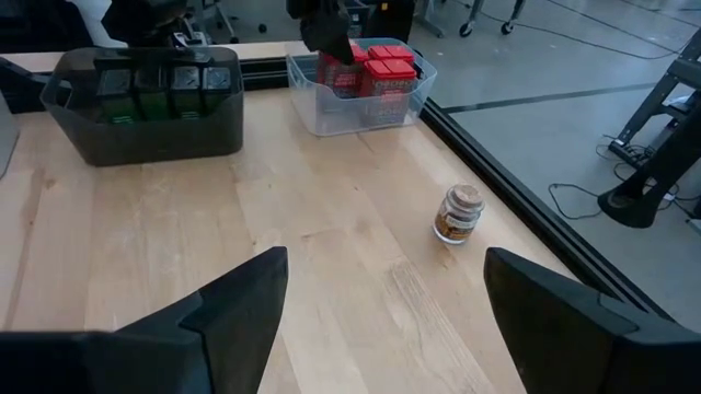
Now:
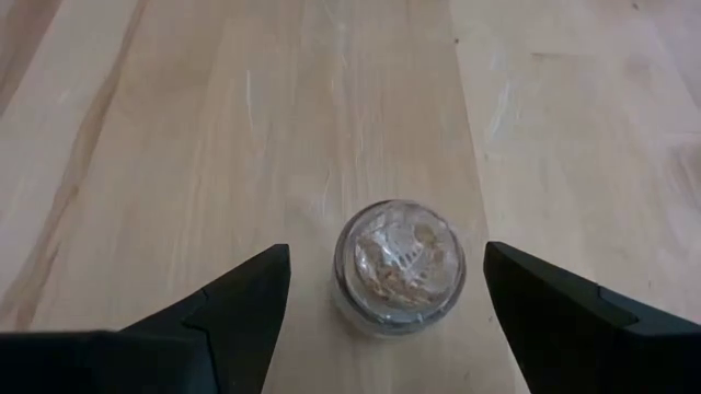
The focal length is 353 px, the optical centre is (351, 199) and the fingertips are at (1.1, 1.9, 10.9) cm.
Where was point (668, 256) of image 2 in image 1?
[394, 337]
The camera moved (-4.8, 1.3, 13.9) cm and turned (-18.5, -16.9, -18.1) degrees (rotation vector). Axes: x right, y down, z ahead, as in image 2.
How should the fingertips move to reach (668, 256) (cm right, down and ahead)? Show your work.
Same point in image 1: (394, 337)
Lens distortion: small
Without the rotation = (394, 337) rotated by (18.5, 16.9, 18.1) degrees = (470, 245)
Shift in x = 470 - 668 = -198 px
Pixels from centre = 470 - 351 = 119 px
Depth = (focal length × move right - pixels from centre × move ahead) / shift = (353 × (-4.8) - 119 × 13.9) / (-198) = (-1694.4 - 1654.1) / (-198) = -3348.5 / (-198) = 16.9 cm
Right of the camera ≈ 15.4 cm
Down from the camera ≈ 2.8 cm
Offset = (right, down, depth) - fingertips = (15.4, 2.8, 16.9) - (1.1, 1.9, 10.9) = (14.3, 0.9, 6.0) cm
Would the fingertips close on that exact spot? no
